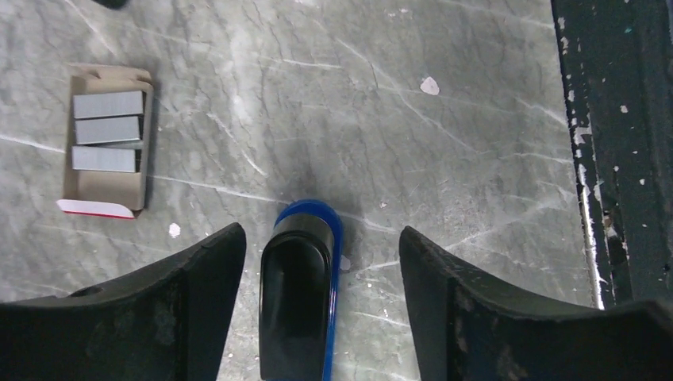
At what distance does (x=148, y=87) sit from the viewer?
17.8cm

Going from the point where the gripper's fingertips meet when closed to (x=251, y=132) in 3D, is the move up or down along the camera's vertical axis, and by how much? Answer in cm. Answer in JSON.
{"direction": "up", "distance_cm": 5.0}

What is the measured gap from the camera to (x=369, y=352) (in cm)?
19.0

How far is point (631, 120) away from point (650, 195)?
1.69 inches

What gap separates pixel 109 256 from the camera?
0.613 feet

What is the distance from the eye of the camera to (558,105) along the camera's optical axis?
186 millimetres

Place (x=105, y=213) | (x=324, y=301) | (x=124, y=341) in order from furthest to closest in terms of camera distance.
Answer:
(x=105, y=213)
(x=324, y=301)
(x=124, y=341)

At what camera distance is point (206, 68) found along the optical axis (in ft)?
0.605

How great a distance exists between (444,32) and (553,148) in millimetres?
87

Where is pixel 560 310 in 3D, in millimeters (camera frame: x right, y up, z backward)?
(42, -22, -63)

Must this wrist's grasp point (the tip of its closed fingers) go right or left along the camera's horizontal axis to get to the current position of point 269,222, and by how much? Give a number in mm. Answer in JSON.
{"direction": "left", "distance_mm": 30}

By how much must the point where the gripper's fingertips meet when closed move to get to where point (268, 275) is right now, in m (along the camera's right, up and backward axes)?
(-0.019, -0.013, 0.021)

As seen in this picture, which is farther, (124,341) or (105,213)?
(105,213)

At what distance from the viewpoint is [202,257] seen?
0.105m

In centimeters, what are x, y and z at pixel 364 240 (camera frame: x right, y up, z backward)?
(1.6, -2.6, -18.8)

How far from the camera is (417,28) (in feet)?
0.605

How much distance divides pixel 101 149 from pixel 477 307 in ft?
0.623

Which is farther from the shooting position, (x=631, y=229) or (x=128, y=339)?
(x=631, y=229)

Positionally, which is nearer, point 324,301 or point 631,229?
point 324,301

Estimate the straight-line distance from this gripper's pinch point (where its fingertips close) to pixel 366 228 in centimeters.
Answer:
4.5

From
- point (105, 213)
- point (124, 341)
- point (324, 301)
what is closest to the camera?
point (124, 341)

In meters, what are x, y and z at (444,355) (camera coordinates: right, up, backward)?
(0.029, -0.043, -0.091)

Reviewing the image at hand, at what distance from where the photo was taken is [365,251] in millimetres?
188

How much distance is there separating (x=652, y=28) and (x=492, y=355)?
220 millimetres

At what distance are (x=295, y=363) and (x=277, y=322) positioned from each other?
19 mm

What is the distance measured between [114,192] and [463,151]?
18.8 cm

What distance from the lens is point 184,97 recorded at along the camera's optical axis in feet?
0.606
